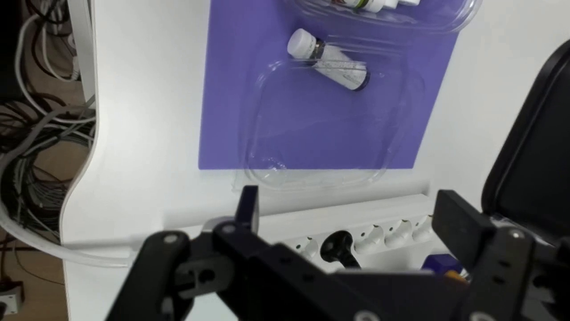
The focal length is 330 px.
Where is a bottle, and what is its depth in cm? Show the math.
Location: (347, 72)
Opposite edges: (290, 38), (368, 82)
Apparent size = √((368 − 290)² + (82 − 38)²) = 90 px
Real size ≈ 8.2 cm
Depth = focal length × real size / apparent size = 330 × 8.2 / 90 = 30.1 cm
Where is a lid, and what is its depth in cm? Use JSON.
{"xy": [527, 184], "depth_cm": 45.3}
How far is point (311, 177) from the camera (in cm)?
35.3
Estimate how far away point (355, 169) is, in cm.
37.3
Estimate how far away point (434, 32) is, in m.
0.335
